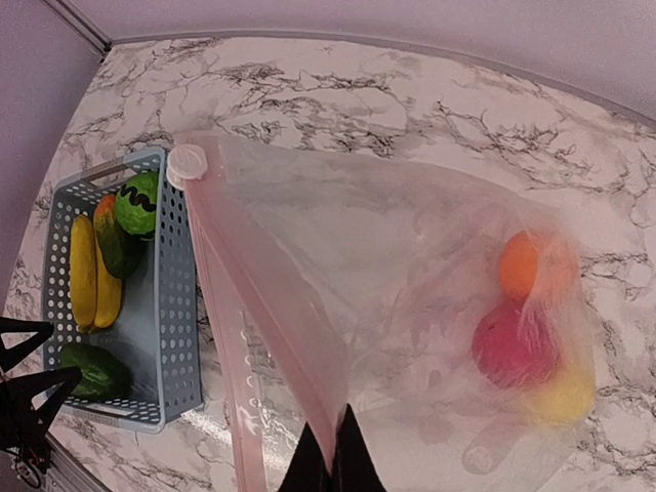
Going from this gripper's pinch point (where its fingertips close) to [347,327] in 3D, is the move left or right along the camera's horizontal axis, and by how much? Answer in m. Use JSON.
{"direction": "right", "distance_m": 0.026}

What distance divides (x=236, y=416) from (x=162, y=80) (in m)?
0.500

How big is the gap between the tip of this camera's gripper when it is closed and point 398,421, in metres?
0.257

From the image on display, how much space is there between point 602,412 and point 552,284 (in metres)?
0.160

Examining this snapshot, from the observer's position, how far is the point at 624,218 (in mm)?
292

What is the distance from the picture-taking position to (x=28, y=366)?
0.443m

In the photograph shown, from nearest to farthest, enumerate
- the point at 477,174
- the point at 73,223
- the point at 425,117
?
the point at 477,174, the point at 425,117, the point at 73,223

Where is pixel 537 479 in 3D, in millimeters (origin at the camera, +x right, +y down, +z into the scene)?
(223, 241, 256)

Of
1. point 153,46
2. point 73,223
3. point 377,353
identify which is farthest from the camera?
point 153,46

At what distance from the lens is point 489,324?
29.7 cm

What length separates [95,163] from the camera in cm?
48.8

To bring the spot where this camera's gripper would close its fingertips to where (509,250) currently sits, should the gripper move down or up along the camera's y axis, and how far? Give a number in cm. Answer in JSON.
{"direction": "up", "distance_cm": 4.4}

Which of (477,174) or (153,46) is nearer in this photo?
(477,174)

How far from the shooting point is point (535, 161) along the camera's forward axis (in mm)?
332

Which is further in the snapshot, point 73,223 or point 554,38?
point 73,223

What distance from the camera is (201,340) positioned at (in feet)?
1.229

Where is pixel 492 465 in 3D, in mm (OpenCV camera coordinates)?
(169, 218, 270)

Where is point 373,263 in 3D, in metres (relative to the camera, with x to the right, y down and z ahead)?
(0.053, 0.021, 0.344)

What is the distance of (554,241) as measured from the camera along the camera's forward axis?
0.988 feet

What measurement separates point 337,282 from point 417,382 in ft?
0.415

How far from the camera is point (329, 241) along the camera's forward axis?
1.176 ft

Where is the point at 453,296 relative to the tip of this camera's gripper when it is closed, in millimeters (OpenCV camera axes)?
(127, 0, 227)

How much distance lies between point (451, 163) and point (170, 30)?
21.32 inches

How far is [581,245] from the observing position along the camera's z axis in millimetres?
301

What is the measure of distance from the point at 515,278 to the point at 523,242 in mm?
38

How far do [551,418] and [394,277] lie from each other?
0.698ft

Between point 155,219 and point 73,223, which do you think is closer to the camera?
point 155,219
